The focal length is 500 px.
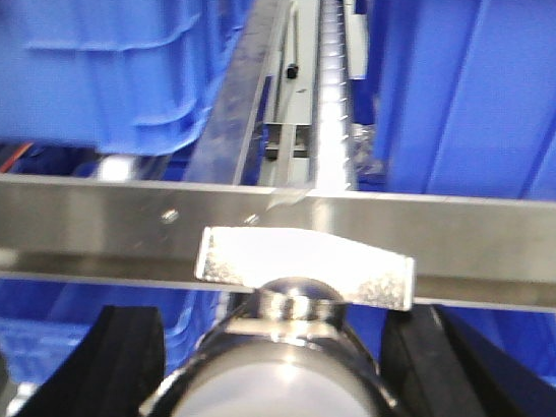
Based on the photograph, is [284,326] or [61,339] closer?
[284,326]

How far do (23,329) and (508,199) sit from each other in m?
0.72

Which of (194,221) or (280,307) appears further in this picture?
(194,221)

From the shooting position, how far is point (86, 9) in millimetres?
315

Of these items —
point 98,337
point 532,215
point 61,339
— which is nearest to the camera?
point 98,337

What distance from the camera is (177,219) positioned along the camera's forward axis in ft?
1.10

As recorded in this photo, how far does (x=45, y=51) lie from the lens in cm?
33.2

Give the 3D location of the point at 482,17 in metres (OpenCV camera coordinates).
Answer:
(0.109, -0.102, 0.267)

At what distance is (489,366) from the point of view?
0.278 feet

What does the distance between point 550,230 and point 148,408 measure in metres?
0.31

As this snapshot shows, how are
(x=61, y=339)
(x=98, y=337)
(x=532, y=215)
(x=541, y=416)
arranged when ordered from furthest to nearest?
(x=61, y=339), (x=532, y=215), (x=98, y=337), (x=541, y=416)

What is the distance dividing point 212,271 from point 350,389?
4.4 cm

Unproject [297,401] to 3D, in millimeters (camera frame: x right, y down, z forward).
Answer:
(3, 29, 76)

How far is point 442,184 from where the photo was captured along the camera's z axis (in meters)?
0.34

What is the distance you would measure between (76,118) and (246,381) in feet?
1.10

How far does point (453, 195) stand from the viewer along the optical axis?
343 millimetres

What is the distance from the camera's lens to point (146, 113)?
1.200 ft

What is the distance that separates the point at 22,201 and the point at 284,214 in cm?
18.3

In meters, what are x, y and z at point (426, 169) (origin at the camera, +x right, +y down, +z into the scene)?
(0.099, -0.026, 0.333)

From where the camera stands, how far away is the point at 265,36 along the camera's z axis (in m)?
0.56

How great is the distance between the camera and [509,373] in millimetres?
83

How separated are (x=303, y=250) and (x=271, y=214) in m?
0.21

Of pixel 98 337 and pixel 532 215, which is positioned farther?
pixel 532 215
